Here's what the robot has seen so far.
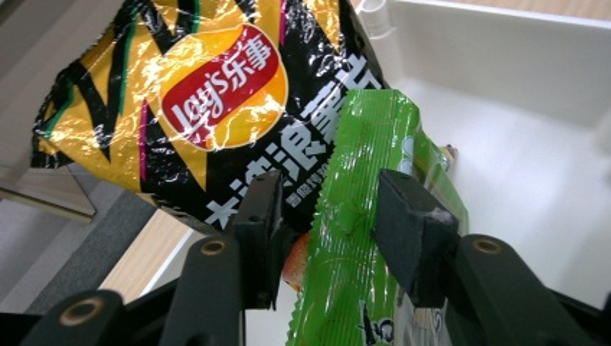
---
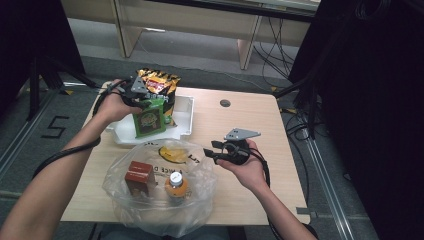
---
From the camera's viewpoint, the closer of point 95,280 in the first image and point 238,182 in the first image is point 238,182 in the first image.
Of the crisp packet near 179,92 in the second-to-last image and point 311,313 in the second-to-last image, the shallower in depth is point 311,313 in the second-to-last image.
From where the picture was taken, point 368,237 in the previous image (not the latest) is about 93mm away.
